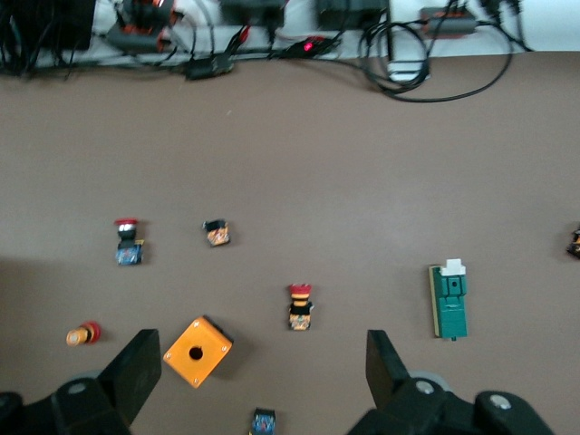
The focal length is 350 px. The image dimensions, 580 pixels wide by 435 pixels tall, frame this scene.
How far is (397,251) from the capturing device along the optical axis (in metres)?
0.626

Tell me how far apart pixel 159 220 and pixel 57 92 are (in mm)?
316

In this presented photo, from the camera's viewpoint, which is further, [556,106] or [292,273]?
[556,106]

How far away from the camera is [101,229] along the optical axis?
0.625 metres

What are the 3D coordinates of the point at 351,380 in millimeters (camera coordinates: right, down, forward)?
(100, 272, 599)

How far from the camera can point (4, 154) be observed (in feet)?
2.097

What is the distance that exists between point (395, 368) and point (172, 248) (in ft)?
1.840

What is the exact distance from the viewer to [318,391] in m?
0.596

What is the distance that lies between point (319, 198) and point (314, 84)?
21.8 centimetres

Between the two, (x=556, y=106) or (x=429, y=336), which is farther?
(x=556, y=106)

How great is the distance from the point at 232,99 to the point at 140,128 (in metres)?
0.177

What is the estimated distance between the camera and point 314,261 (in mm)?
622

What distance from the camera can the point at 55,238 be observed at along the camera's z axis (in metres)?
0.622

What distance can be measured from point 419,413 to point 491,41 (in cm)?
78.7

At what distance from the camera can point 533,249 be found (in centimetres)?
62.8

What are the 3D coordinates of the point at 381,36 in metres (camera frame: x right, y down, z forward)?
(0.171, -0.353, 0.666)

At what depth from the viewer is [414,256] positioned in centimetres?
62.5

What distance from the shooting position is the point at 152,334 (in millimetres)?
144

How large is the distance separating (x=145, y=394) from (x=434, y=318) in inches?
22.60

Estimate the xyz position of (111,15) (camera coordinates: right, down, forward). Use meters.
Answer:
(-0.348, -0.394, 0.667)
